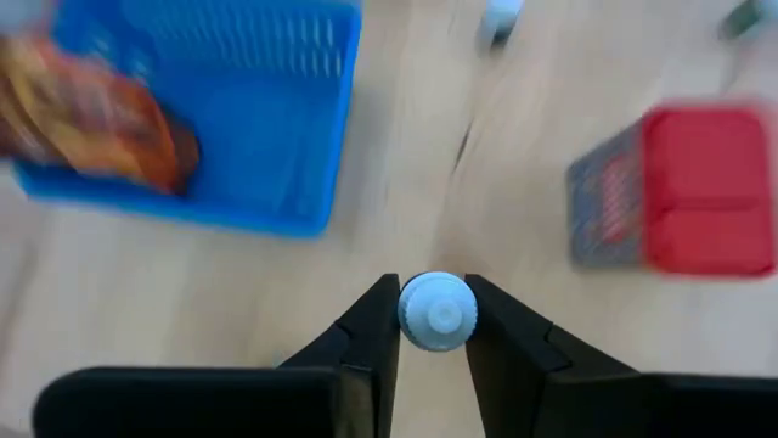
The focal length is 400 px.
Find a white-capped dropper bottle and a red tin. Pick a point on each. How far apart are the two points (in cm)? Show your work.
White-capped dropper bottle: at (438, 312), depth ≈ 8.0 cm
Red tin: at (699, 183), depth ≈ 14.1 cm
Difference across the image ≈ 10.7 cm
Depth difference = 14.1 - 8.0 = 6.1 cm
Distance = √(difference across the image² + depth difference²) = √(10.7² + 6.1²) = 12.3 cm
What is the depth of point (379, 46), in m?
0.243
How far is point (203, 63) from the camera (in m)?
0.246
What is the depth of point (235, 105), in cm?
24.4
